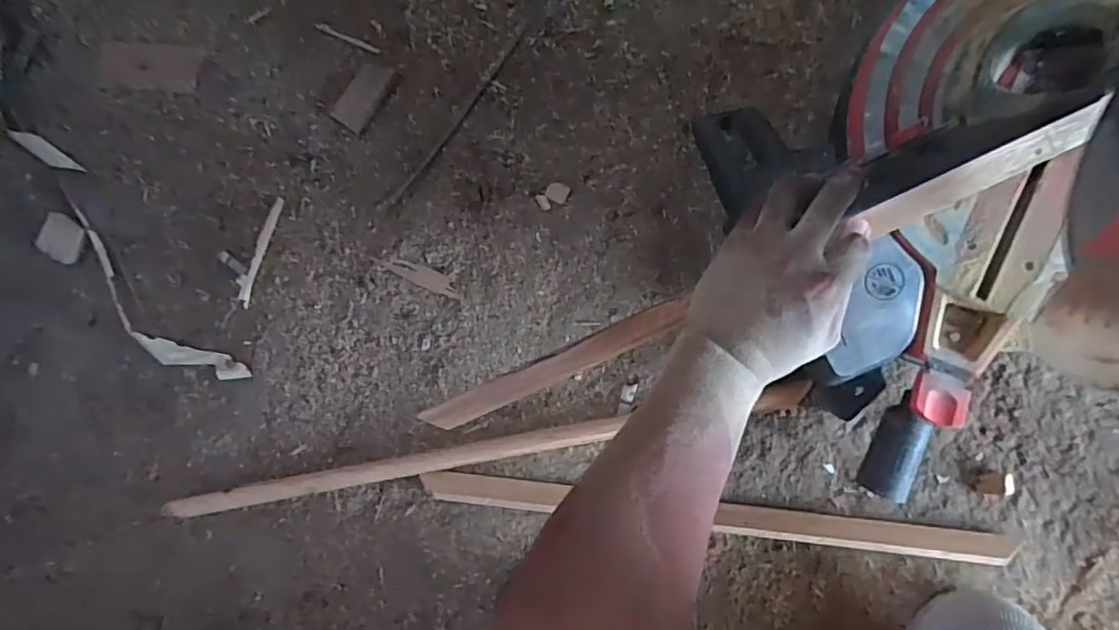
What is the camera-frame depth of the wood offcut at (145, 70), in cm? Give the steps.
Opposite edges: (98, 59), (200, 68)
Physical size across the view ≈ 10.1 cm
Apparent size = √((200 − 98)² + (68 − 59)²) = 102 px
Focal length ≈ 600 px
Depth = focal length × physical size / apparent size = 600 × 10.1 / 102 = 59.4 cm
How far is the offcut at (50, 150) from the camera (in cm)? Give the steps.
Opposite edges: (7, 131), (87, 170)
Physical size across the view ≈ 8.8 cm
Apparent size = √((87 − 7)² + (170 − 131)²) = 89 px
Depth = focal length × physical size / apparent size = 600 × 8.8 / 89 = 59.3 cm
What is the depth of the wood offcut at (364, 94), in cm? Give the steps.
Opposite edges: (388, 67), (345, 127)
Physical size across the view ≈ 7.0 cm
Apparent size = √((388 − 345)² + (127 − 67)²) = 74 px
Depth = focal length × physical size / apparent size = 600 × 7.0 / 74 = 56.8 cm
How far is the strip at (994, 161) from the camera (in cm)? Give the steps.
Opposite edges: (846, 213), (1112, 91)
Physical size across the view ≈ 20.3 cm
Apparent size = √((1112 − 846)² + (213 − 91)²) = 293 px
Depth = focal length × physical size / apparent size = 600 × 20.3 / 293 = 41.6 cm
